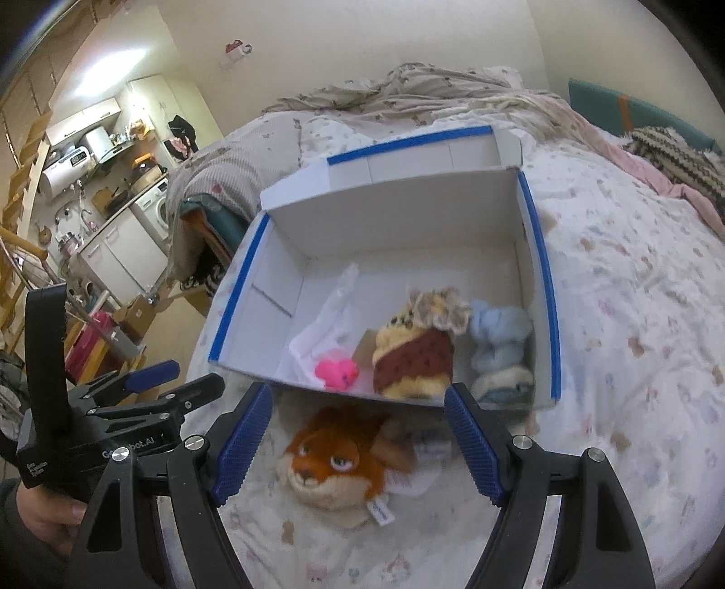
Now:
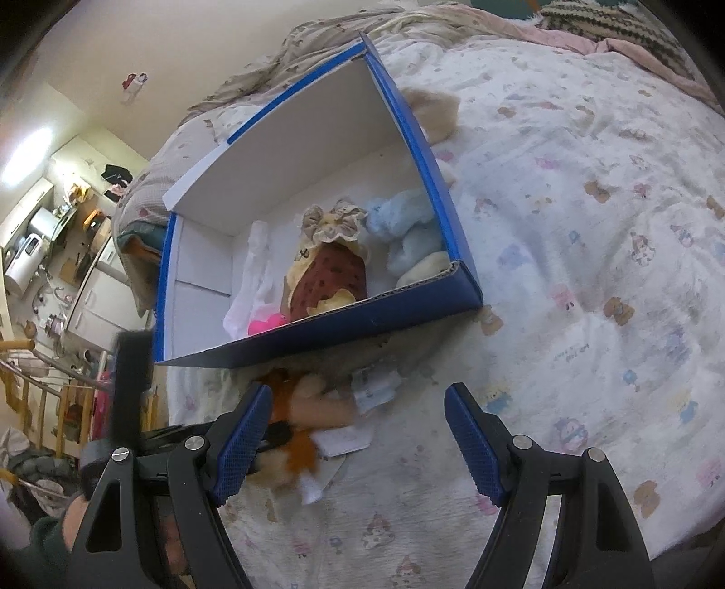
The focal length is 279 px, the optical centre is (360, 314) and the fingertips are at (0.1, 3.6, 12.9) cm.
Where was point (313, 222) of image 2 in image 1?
[429, 303]
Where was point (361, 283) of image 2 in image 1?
[452, 369]
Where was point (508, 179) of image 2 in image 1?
[574, 312]
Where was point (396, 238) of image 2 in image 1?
[490, 344]
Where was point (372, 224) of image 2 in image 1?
[474, 324]
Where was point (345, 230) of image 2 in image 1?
[453, 321]
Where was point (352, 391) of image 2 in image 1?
[412, 443]
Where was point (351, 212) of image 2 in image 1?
[465, 309]
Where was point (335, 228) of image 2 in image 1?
[446, 316]
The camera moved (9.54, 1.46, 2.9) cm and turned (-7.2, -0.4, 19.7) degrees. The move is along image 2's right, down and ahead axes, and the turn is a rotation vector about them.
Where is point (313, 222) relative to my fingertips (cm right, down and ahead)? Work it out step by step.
Same point in image 1: (429, 303)
Lens distortion: small
With the camera's turn undone = (429, 303) rotated by (7.2, 0.4, -19.7) degrees = (418, 245)
Parallax in x = 418 − 313 = 105 px
Pixels from centre = 418 − 360 = 58 px
Depth = (focal length × move right − pixels from centre × move ahead) / parallax = (279 × 9.54 − 58 × 2.9) / 105 = (2661.66 − 168.2) / 105 = 2493.46 / 105 = 23.7 cm
Right of the camera ≈ -4.1 cm
Down from the camera ≈ -8.2 cm
Offset = (right, down, depth) − fingertips = (-4.1, -8.2, 23.7) − (0.1, 3.6, 12.9) = (-4.2, -11.8, 10.8) cm
Would closing now pinch that exact spot? no
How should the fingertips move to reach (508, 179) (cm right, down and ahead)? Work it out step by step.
Same point in image 1: (574, 312)
Lens distortion: too large to triangulate
Estimated depth ≈ 23.7 cm
Right of the camera ≈ 15.5 cm
Down from the camera ≈ -14.1 cm
Offset = (right, down, depth) − fingertips = (15.5, -14.1, 23.7) − (0.1, 3.6, 12.9) = (15.4, -17.7, 10.8) cm
Would closing now pinch that exact spot? no
